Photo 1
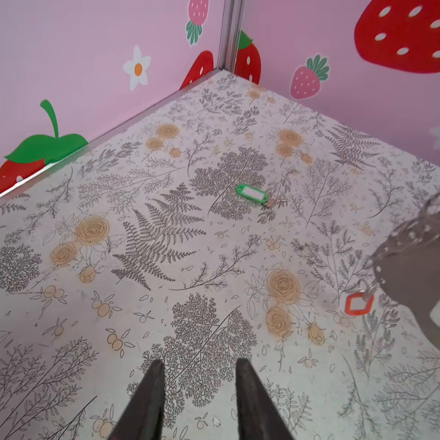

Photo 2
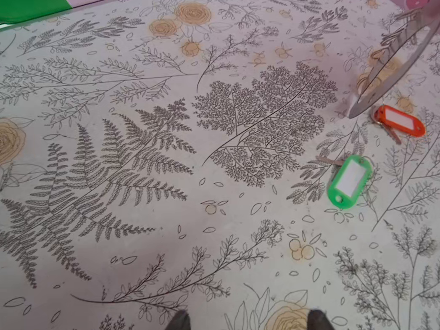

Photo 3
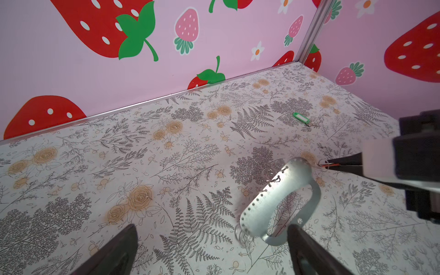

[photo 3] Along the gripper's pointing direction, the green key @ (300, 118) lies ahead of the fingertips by 36 cm.
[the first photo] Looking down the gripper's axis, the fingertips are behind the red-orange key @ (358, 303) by 15 cm.
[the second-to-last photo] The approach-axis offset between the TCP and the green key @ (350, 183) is 13 cm.
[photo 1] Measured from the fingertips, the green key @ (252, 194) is 29 cm away.
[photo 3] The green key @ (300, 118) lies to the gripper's right.
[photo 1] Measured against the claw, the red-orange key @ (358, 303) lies right.
